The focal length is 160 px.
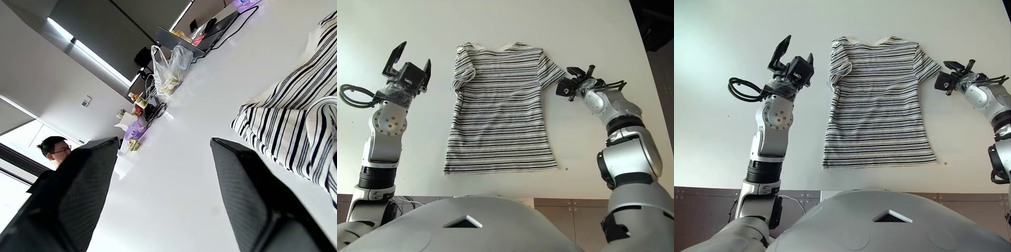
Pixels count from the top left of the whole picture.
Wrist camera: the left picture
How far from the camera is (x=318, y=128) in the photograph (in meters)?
0.147

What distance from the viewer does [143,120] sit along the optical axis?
2.719 ft

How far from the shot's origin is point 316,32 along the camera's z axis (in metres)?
0.240

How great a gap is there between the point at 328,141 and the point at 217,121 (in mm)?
205

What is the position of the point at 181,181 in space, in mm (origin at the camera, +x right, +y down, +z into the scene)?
(25, 109, 306)

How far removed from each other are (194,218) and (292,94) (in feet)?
0.717

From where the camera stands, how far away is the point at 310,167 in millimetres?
139

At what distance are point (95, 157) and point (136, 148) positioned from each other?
2.164 ft

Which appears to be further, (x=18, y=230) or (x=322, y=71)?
(x=322, y=71)

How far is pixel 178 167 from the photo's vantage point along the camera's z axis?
1.131 feet

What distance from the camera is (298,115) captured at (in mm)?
181

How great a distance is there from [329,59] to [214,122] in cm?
19.2

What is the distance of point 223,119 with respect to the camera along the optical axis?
323mm

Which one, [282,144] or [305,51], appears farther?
[305,51]

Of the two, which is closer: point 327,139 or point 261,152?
point 327,139

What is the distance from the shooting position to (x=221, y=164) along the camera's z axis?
0.085 meters

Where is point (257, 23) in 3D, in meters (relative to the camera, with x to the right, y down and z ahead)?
(0.261, -0.302, 0.483)

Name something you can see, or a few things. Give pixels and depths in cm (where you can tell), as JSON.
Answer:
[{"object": "purple pouch", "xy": [137, 128], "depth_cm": 76.4}, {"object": "laptop", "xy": [179, 42], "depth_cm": 77.2}, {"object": "table", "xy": [200, 131], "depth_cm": 36.5}, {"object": "clear plastic bag", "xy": [170, 71]}]
